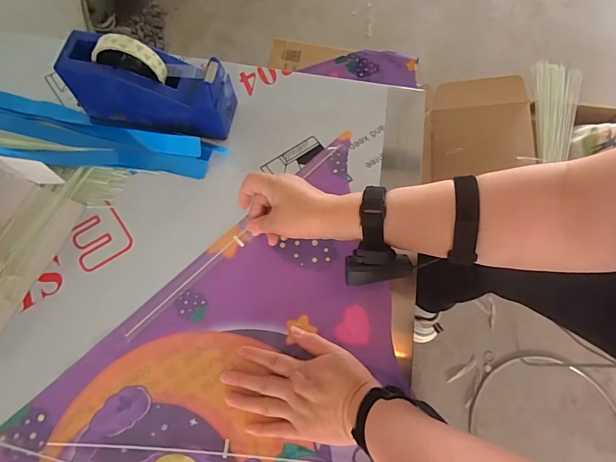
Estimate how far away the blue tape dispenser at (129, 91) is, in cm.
49.0
